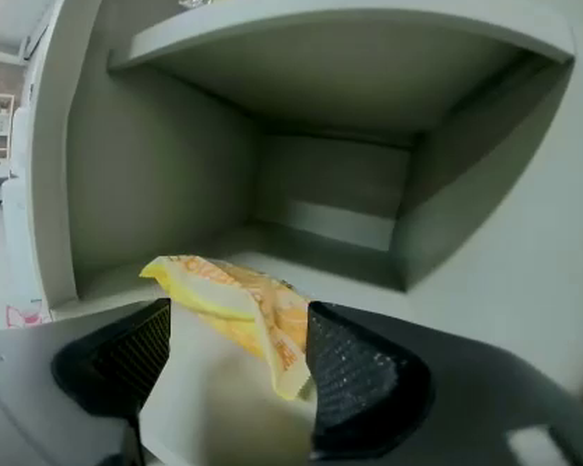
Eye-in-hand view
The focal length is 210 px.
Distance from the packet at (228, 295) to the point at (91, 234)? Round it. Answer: approximately 6 inches
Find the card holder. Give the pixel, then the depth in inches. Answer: not in this picture
